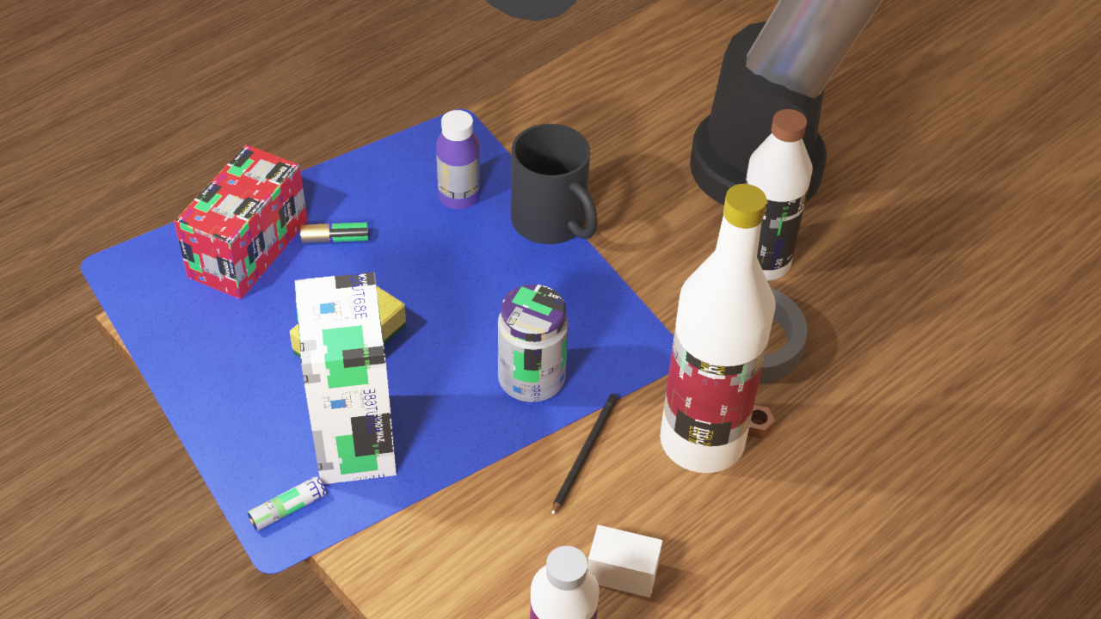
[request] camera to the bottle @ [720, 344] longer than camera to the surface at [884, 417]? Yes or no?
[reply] no
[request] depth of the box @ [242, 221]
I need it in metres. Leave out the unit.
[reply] 1.35
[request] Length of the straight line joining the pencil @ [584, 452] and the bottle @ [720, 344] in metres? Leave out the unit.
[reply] 0.19
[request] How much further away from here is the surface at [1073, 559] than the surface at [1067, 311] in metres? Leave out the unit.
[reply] 0.65
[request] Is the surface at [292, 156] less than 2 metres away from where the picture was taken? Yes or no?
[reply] no
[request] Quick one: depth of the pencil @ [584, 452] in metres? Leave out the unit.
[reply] 1.28
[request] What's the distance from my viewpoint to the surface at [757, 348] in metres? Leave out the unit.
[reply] 1.16
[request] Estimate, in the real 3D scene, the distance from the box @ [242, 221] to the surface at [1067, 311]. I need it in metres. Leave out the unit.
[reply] 0.79
